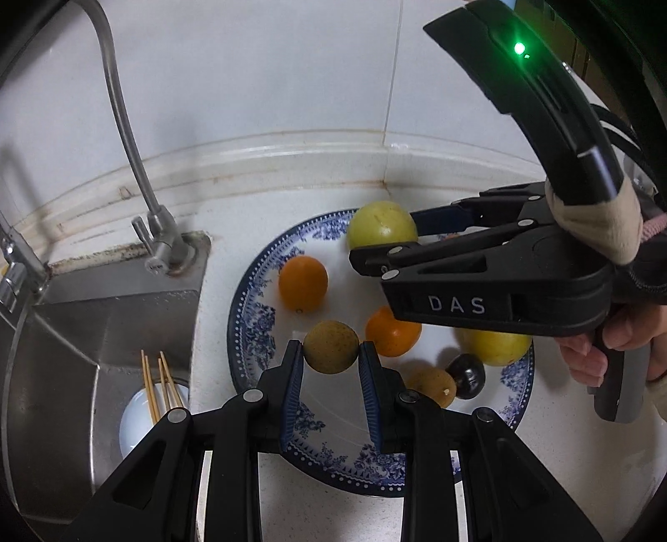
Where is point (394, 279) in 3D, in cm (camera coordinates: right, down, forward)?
(2.4, -0.1, 9.3)

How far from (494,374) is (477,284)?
117 millimetres

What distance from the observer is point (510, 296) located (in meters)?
0.06

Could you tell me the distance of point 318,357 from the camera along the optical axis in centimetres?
11.7

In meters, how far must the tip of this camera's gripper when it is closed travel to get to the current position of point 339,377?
0.03

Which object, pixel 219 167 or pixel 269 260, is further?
pixel 219 167

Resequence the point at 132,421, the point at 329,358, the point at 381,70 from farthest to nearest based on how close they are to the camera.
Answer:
1. the point at 132,421
2. the point at 381,70
3. the point at 329,358

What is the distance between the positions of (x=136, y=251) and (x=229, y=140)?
155 millimetres

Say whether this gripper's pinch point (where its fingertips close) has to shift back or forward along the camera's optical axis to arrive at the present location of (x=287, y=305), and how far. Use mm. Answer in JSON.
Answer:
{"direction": "forward", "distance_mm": 29}

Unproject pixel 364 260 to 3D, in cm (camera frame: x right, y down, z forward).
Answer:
(2.0, -1.4, 15.1)

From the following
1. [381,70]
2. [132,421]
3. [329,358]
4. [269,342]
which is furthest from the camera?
[132,421]

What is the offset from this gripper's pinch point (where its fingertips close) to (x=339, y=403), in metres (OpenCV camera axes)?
(0.005, 0.033, 0.003)

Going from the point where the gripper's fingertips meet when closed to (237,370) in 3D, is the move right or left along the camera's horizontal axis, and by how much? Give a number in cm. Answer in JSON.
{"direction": "left", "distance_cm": 5.2}

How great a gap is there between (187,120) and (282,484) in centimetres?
30.8

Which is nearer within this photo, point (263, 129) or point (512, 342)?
point (512, 342)

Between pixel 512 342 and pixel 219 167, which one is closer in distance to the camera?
pixel 512 342

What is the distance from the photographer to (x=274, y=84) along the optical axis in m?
0.18

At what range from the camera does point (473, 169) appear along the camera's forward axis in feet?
0.88

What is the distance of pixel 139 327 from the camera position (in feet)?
0.76

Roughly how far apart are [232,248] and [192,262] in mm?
44

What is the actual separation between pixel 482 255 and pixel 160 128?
295mm

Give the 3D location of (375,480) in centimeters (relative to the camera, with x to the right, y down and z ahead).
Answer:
(2.2, 9.9, 9.9)

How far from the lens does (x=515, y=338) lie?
120mm

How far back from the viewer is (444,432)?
0.197ft

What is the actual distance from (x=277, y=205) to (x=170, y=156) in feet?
0.45

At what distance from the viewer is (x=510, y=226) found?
8.1 centimetres

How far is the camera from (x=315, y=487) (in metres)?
0.11
